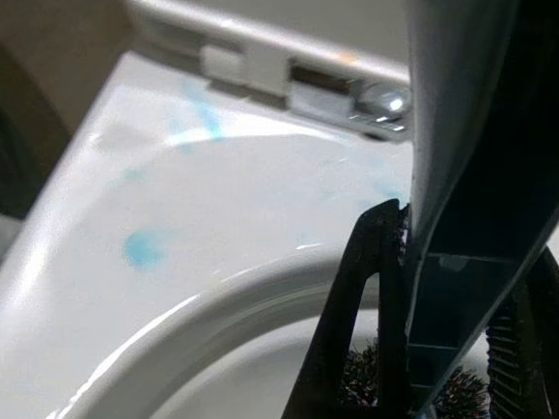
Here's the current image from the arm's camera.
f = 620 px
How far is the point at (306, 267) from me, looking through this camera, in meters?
around 0.276 meters
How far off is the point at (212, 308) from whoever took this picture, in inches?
around 10.6 inches
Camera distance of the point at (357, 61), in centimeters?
around 27.0 centimeters
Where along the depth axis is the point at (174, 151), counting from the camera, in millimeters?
around 303 millimeters
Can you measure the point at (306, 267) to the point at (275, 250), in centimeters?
around 1.6 centimeters
